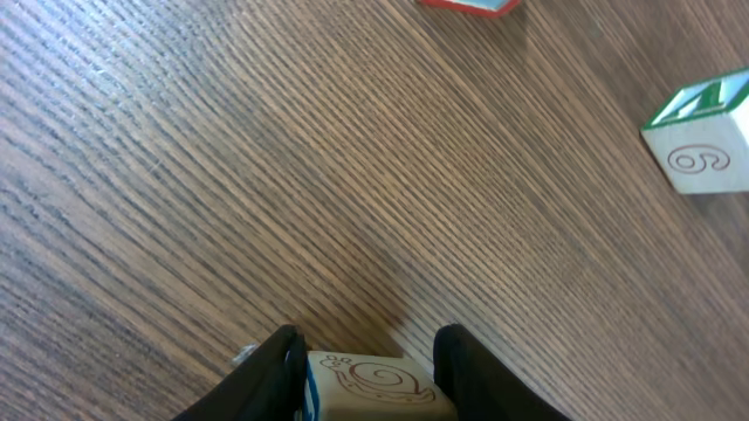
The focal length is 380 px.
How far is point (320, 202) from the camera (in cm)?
10.4
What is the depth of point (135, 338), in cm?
8.9
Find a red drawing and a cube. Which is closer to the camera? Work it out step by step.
Red drawing: at (378, 381), depth ≈ 8.7 cm
Cube: at (695, 133), depth ≈ 12.6 cm
Compare the depths: 8.7 < 12.6
Answer: red drawing
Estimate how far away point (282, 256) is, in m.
0.100
